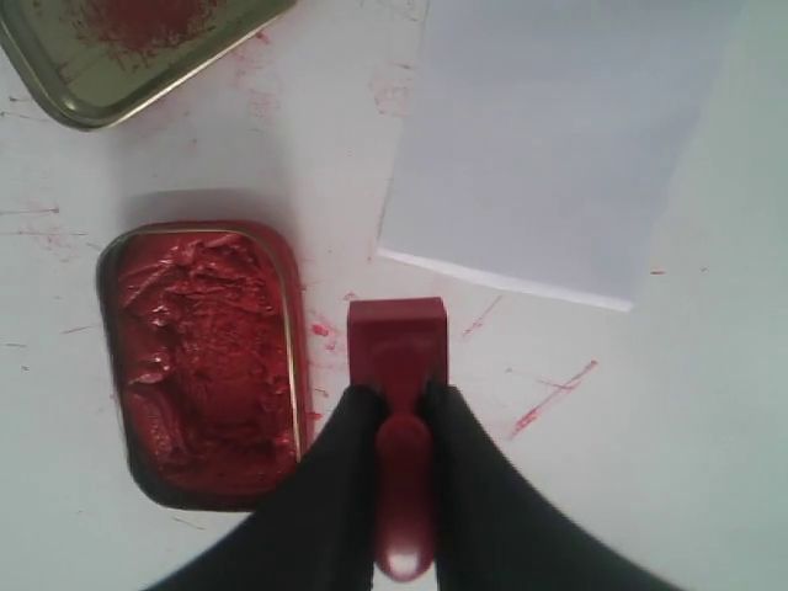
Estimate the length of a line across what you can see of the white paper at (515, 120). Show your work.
True size ≈ 10.3 cm
Edge pixels: (414, 98), (679, 157)
Apparent size = √((679 - 414)² + (157 - 98)²) = 271 px
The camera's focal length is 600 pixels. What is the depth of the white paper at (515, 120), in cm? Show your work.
Distance = focal length · true size / apparent size = 600 · 10.3 / 271 = 22.8 cm
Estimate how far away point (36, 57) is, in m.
0.26
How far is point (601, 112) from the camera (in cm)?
23.1
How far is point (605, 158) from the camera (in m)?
0.23
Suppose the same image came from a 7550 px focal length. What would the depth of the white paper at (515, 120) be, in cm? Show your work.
Distance = focal length · true size / apparent size = 7550 · 10.3 / 271 = 287.0 cm
